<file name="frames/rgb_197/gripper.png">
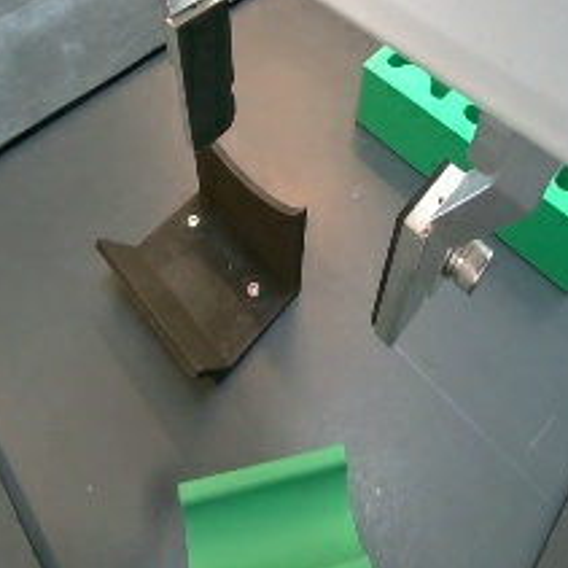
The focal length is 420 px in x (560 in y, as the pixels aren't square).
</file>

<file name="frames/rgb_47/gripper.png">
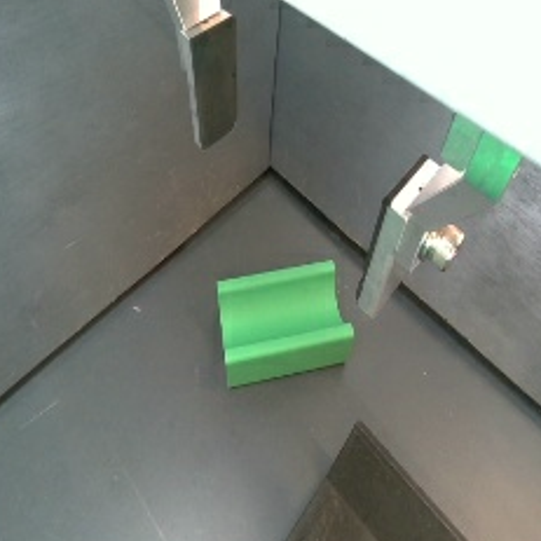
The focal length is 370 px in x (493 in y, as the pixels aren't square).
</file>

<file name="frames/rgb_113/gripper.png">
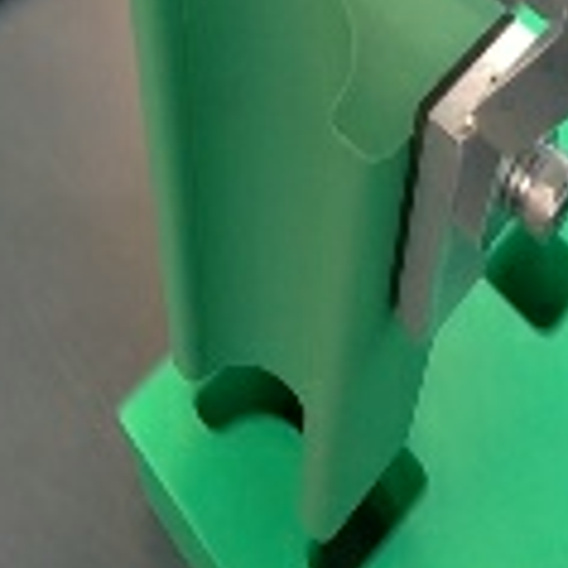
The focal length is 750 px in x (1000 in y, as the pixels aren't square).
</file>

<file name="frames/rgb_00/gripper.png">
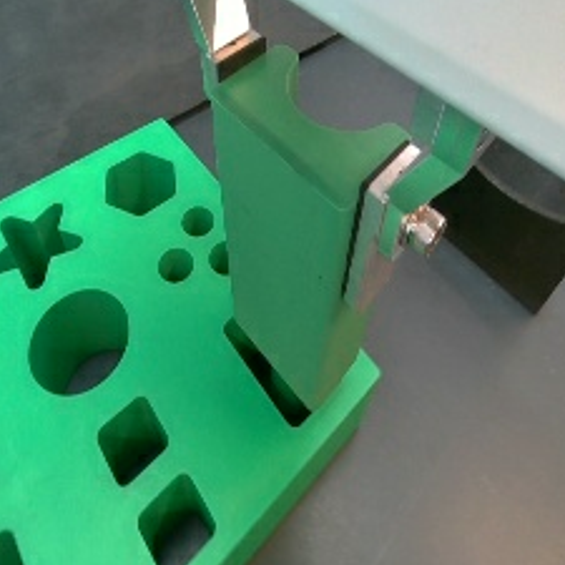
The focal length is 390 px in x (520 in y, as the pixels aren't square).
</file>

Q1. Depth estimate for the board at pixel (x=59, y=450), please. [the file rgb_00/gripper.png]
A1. About 18.3cm.

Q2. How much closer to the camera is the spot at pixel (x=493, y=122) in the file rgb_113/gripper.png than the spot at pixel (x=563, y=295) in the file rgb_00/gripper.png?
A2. 21.9cm.

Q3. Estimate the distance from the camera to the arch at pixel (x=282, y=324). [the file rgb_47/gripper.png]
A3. About 30.4cm.

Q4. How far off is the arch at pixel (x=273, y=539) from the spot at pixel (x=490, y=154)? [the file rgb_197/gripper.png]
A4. About 20.8cm.

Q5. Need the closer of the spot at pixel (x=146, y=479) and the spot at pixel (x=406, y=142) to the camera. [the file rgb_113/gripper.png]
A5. The spot at pixel (x=406, y=142).

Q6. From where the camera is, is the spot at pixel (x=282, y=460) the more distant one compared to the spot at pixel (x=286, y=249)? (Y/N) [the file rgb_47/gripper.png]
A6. N.

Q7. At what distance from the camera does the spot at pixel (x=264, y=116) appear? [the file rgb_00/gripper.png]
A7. About 12.5cm.

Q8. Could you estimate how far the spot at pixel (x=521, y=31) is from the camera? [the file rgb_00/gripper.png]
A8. About 6.1cm.

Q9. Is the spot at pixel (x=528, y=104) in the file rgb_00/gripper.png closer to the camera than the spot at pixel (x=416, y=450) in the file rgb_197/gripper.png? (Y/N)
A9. Y.

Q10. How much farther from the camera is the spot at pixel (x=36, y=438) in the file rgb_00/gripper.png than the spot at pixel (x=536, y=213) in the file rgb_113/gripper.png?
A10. 7.2cm.

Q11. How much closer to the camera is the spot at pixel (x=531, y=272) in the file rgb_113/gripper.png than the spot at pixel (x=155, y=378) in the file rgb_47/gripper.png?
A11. 4.2cm.

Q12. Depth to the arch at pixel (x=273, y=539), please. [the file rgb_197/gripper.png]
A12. About 24.4cm.

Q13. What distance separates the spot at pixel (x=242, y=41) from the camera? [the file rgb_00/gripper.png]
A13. About 13.6cm.

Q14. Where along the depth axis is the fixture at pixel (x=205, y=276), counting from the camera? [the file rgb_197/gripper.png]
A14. About 34.0cm.

